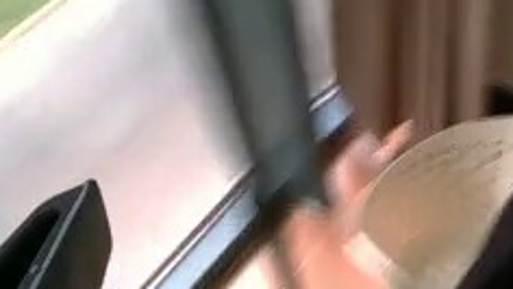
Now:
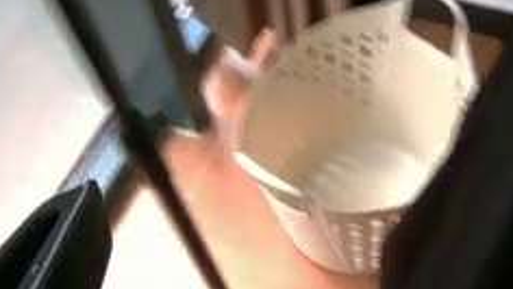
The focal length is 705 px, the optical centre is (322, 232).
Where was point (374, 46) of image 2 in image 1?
[504, 153]
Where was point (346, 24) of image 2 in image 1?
[481, 129]
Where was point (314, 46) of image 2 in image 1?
[445, 144]
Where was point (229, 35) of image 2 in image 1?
[365, 121]
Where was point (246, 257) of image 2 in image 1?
out of view
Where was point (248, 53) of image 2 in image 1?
[381, 141]
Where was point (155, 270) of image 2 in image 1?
out of view
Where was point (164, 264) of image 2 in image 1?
out of view
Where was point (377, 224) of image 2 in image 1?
out of view
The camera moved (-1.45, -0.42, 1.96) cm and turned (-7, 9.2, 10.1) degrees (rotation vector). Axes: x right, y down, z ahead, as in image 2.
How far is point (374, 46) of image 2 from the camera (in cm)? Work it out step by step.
In image 1: (504, 153)
Lens distortion: small
Without the rotation = (504, 153) rotated by (7, -9.2, -10.1) degrees = (366, 47)
Disparity in x = 366 - 374 = -8 px, too small to triangulate
Depth ≈ 127.0 cm
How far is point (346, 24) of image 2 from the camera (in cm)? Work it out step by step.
In image 1: (481, 129)
Lens distortion: small
Without the rotation = (481, 129) rotated by (7, -9.2, -10.1) degrees = (340, 26)
Disparity in x = 340 - 346 = -6 px, too small to triangulate
Depth ≈ 124.4 cm
